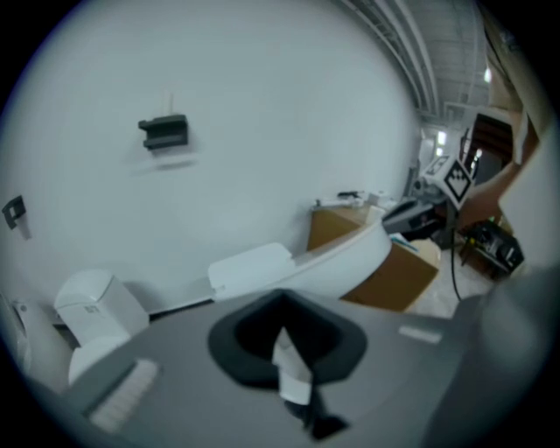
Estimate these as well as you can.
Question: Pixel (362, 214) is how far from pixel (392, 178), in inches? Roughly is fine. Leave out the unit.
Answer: 63

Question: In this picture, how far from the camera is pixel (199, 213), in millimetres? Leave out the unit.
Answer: 560

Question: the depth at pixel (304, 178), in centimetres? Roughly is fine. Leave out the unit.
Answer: 79

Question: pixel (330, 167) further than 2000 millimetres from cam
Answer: No

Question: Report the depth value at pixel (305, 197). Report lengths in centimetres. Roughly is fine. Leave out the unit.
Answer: 86

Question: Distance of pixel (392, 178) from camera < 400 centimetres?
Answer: Yes

